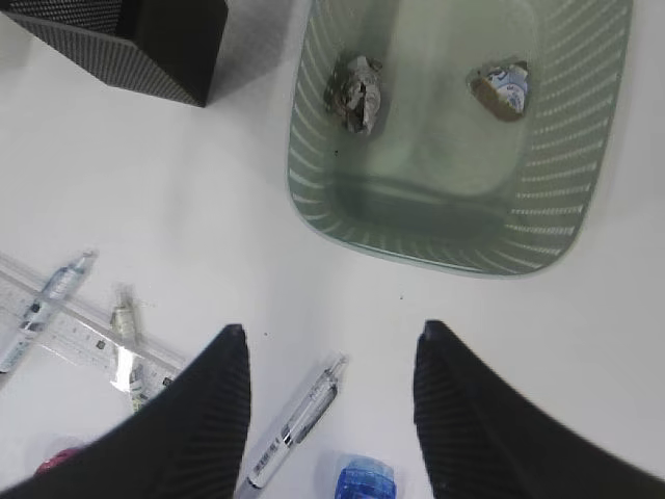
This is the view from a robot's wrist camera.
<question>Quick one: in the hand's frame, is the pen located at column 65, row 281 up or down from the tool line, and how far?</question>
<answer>Down by 9.9 cm.</answer>
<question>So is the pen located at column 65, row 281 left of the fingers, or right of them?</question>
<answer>Left.</answer>
